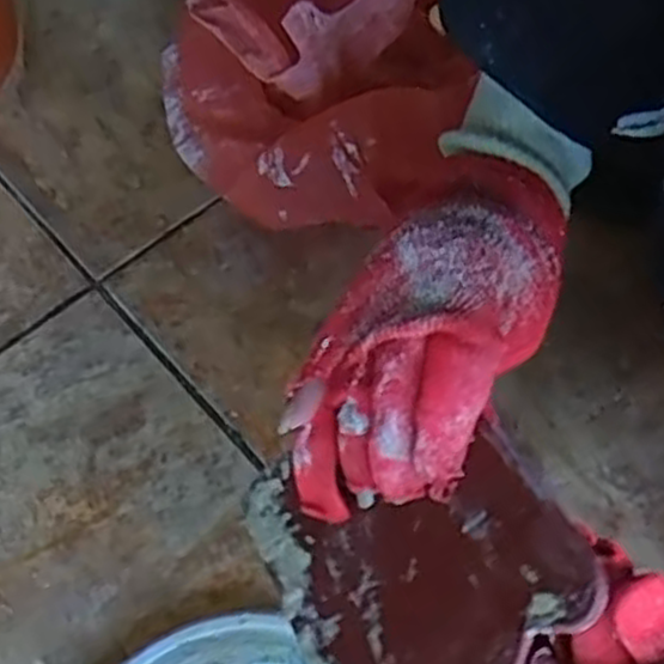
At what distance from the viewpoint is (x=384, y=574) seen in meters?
0.336

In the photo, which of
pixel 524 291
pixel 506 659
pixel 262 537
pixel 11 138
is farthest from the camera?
pixel 11 138

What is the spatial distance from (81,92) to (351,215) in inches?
9.43

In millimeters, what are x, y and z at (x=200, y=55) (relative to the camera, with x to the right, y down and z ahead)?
(-80, -169, 551)

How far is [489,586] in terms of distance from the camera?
0.297 m

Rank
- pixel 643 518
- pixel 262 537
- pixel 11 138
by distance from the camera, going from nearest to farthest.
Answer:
1. pixel 262 537
2. pixel 643 518
3. pixel 11 138

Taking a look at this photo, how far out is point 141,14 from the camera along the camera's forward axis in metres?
0.659

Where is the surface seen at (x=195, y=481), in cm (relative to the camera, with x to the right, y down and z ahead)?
(-7.1, 7.7, 48.3)

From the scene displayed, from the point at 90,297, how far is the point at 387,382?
274 mm

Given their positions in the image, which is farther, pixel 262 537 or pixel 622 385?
pixel 622 385

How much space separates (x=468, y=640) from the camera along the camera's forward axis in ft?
0.983

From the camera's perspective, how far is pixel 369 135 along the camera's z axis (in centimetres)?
48.2

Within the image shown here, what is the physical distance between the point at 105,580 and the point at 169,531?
0.122ft

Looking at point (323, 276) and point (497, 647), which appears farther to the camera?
point (323, 276)

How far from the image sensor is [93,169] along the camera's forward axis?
23.14 inches

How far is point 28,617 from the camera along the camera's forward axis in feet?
1.490

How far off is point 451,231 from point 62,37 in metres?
0.425

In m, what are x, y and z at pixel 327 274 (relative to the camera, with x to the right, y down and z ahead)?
(-0.003, -0.034, 0.536)

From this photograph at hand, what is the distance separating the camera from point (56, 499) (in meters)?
0.483

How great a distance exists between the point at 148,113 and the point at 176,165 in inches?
2.08

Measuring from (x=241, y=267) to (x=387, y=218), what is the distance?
0.329 feet

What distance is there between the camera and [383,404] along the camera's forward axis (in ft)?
1.052

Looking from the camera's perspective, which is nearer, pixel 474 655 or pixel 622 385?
pixel 474 655
